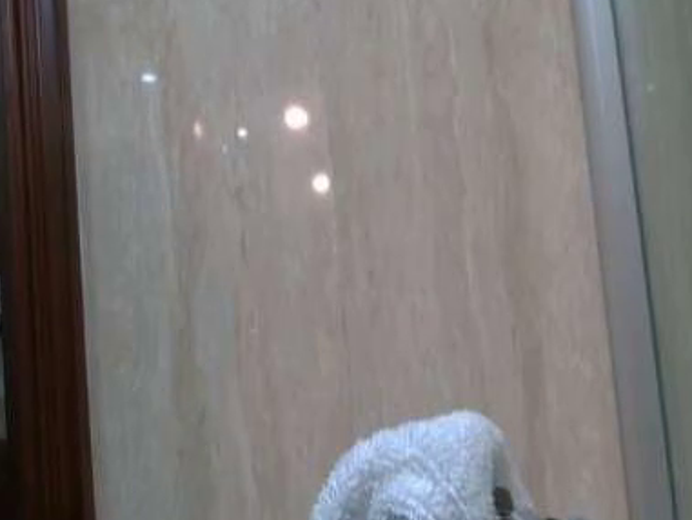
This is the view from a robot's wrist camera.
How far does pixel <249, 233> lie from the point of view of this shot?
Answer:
Somewhere near 21.7in.
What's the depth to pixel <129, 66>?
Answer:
Around 22.9in.
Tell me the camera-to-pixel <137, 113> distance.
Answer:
About 22.7in from the camera.
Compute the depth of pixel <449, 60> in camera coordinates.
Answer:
22.0in or so.
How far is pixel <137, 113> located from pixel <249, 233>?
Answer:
My estimate is 5.2in.
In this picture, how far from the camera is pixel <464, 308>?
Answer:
It's about 20.6in away.
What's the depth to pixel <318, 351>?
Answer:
Depth: 20.9in.
